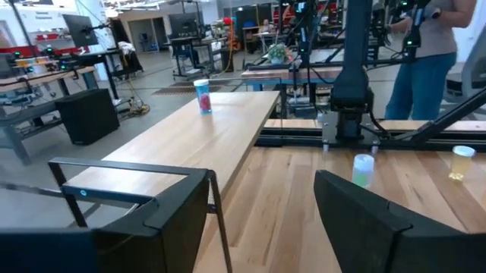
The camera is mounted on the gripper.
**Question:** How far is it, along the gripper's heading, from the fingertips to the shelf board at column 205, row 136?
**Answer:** 24.6 centimeters.

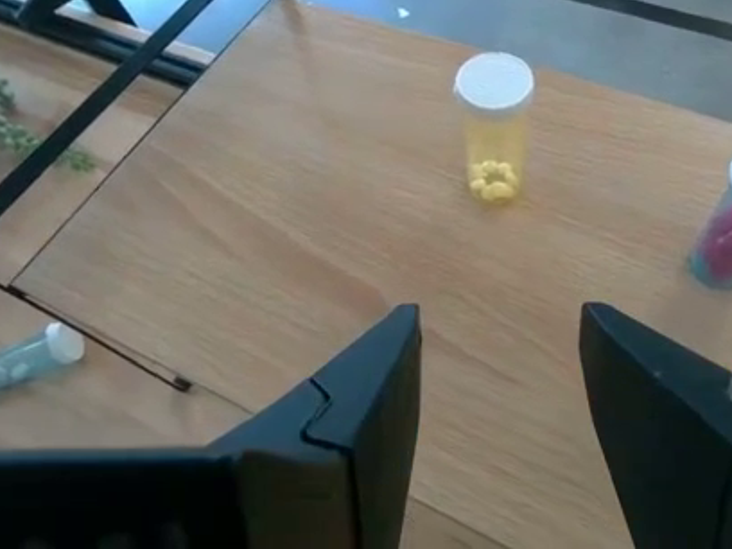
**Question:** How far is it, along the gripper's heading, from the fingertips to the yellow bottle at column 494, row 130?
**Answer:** 10.5 centimeters.

